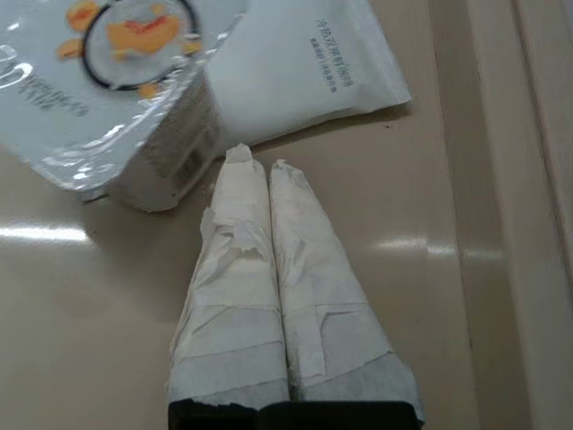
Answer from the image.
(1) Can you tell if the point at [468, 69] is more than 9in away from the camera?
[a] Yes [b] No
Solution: [b] No
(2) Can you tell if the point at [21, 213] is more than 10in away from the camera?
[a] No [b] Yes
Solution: [a] No
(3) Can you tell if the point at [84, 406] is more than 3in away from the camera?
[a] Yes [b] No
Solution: [a] Yes
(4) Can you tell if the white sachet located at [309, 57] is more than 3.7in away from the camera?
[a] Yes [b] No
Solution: [a] Yes
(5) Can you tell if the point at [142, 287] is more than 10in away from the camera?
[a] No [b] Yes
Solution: [a] No
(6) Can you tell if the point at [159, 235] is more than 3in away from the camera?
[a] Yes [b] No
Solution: [a] Yes
